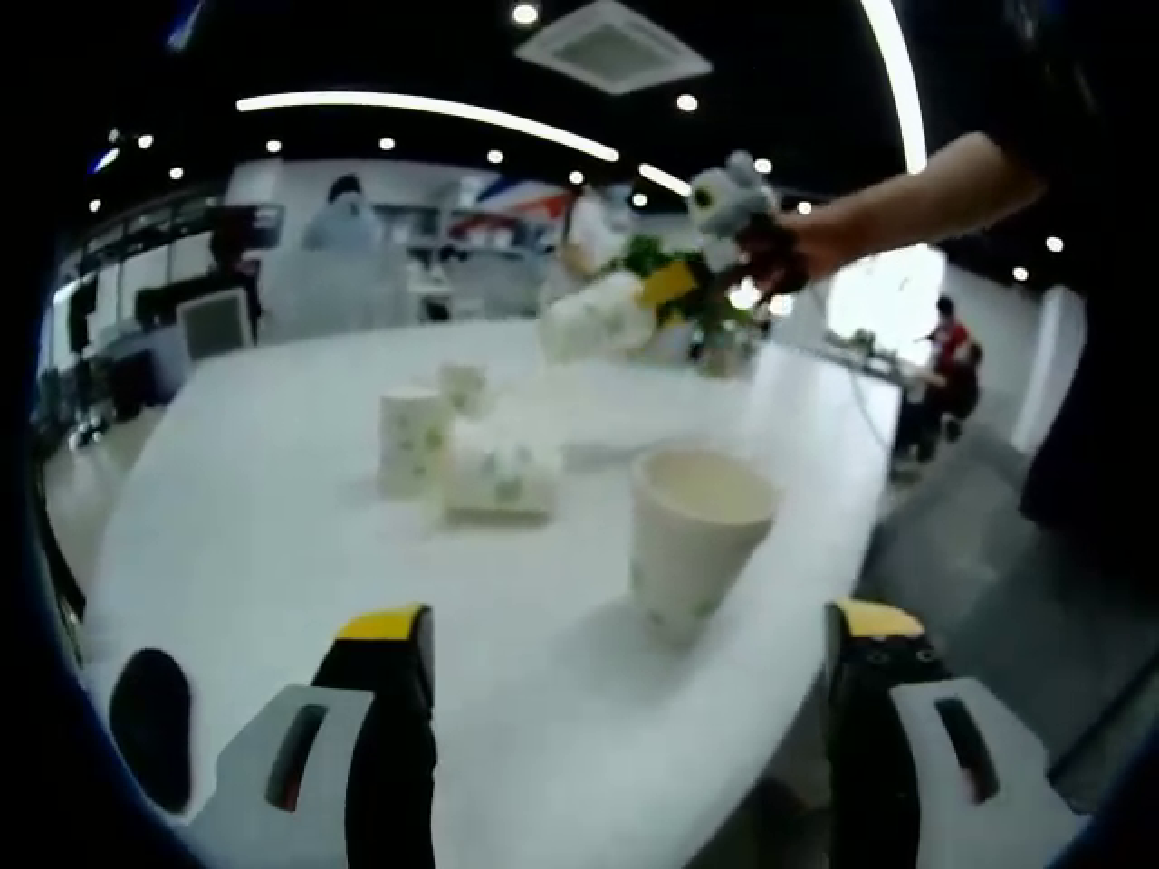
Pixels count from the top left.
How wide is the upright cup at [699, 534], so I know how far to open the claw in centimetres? 6.1 cm.
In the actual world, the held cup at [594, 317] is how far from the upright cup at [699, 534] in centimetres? 20.7 cm.
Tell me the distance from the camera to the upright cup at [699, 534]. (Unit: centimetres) 15.9 cm.
